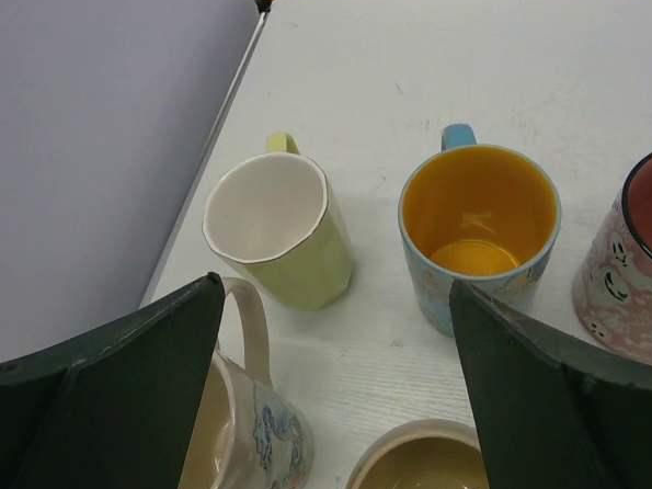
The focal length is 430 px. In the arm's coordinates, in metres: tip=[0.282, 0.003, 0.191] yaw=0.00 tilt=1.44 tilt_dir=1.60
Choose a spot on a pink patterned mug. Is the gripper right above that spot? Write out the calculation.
Pink patterned mug: pixel (637, 287)
Going straight down, the gripper lands at: (394, 395)
Error right in the picture ≈ 0.133 m
Error up in the picture ≈ 0.029 m
Picture right, in the arm's axes = (cos(yaw), sin(yaw)) = (cos(0.00), sin(0.00)) = (1.000, 0.000)
Picture up, in the arm's axes = (-sin(yaw), cos(yaw)) = (0.000, 1.000)
Move = error right × picture right + error up × picture up = 0.133 × (1.000, 0.000) + 0.029 × (0.000, 1.000) = (0.133, 0.029) m
Goal = tip + move = (0.282, 0.003) + (0.133, 0.029) = (0.415, 0.032) m
Distance to move = √(0.133² + 0.029²) = 0.136 m
Lined up (within 0.02 m)? 0.136 ≥ 0.02, so no
